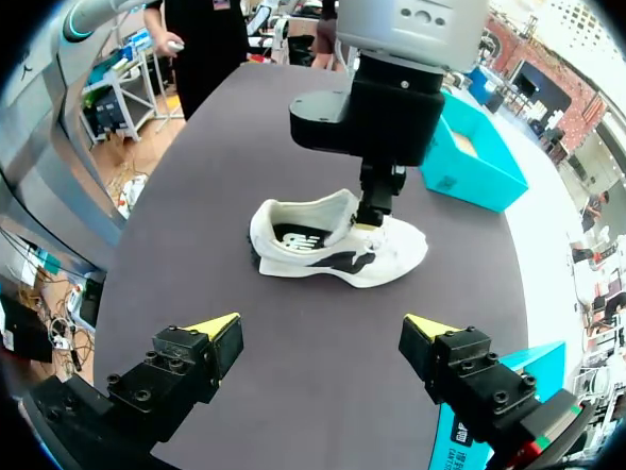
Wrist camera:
Tell me if the spot at pixel (439,406) is farther away than the spot at pixel (423,117).
yep

Is the camera closer to the spot at pixel (481,123) than to the spot at pixel (333,419)?
nope

Taking depth into account, what's the distance between the spot at pixel (439,406) and the spot at pixel (481,306)? Give it in inches.
Somewhere around 9.0 inches.

Say the depth of the spot at pixel (481,306). Give it in inches.
Estimated at 14.2 inches.

How far does the spot at pixel (371,332) lie from the point of view of this shot? Give it in inches.
12.7 inches.

Where along the depth axis is the spot at pixel (369,410), counting from the camera? Give it in inches.
10.3 inches, roughly.

